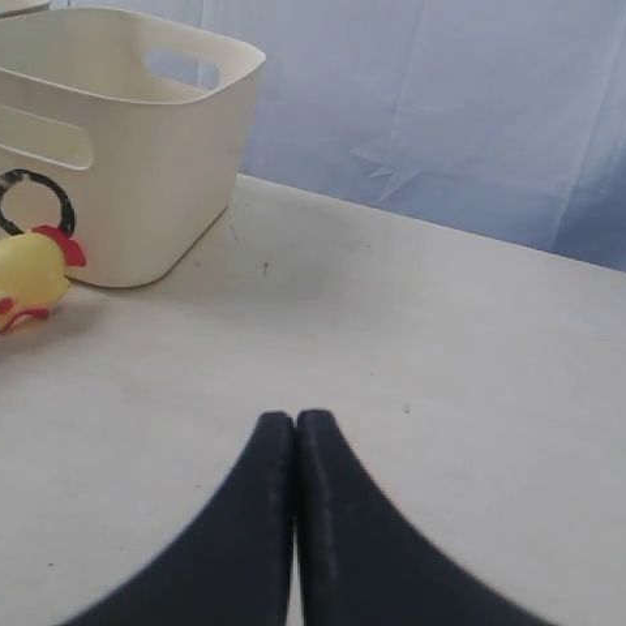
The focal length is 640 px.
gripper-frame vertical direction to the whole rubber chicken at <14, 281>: down
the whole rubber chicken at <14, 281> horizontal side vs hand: left
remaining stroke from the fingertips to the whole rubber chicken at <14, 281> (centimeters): 25.8
